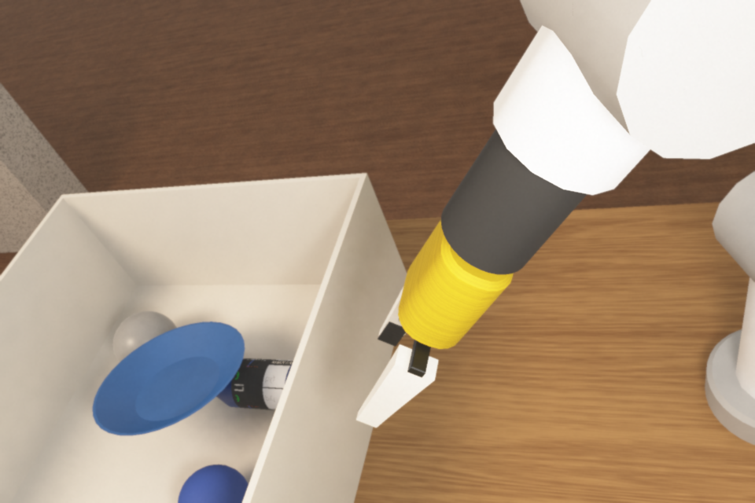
Are the camera and the plate seen at (168,378) separated by more than 0.4 metres?
A: Yes
B: No
Answer: A
Looking at this photo, is the spot at (384,56) or the spot at (219,435) farther from where the picture was taken?
A: the spot at (219,435)
B: the spot at (384,56)
Answer: B
Say which is nearer to the lens: the spot at (330,234) or the spot at (157,175).
A: the spot at (330,234)
B: the spot at (157,175)
Answer: A
The spot at (153,163) — depth?
A: 6.61 metres
B: 4.32 metres
C: 2.82 metres
D: 10.13 metres
Answer: C
What's the distance from my viewpoint to the spot at (47,159)?
A: 2.41 metres
B: 5.18 metres
C: 1.13 metres
Answer: A
Quick one: depth of the spot at (170,477)?
A: 0.31 metres
B: 0.46 metres
C: 1.03 metres
D: 0.69 metres
Answer: D
Give me the direct distance from the plate seen at (168,378) to the spot at (170,477).
A: 0.17 metres
B: 0.10 metres
Answer: B
Taking depth into account, what's the distance between the spot at (219,435) and the spot at (330,234)?
A: 0.25 metres
B: 0.16 metres
C: 0.10 metres
Answer: A
